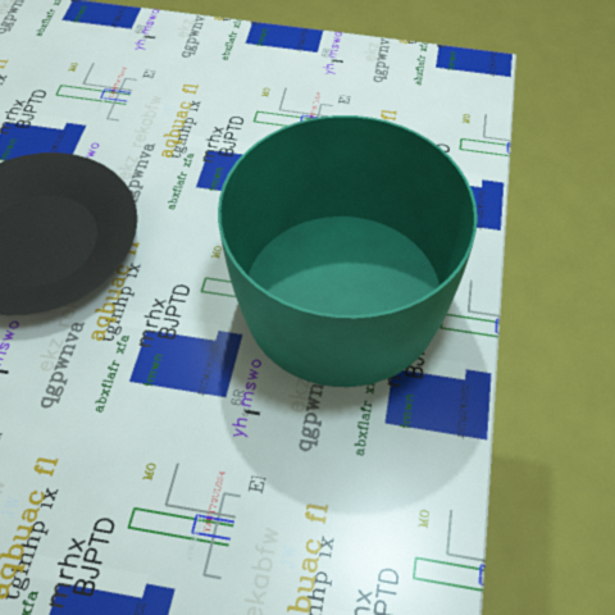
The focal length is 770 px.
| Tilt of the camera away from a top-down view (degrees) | 32 |
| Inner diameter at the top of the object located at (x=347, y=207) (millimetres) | 175 |
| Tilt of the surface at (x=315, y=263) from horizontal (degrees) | 0 |
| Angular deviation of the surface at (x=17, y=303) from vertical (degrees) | 67 |
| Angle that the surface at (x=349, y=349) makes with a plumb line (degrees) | 3 |
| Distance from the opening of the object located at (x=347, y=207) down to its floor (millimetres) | 109 |
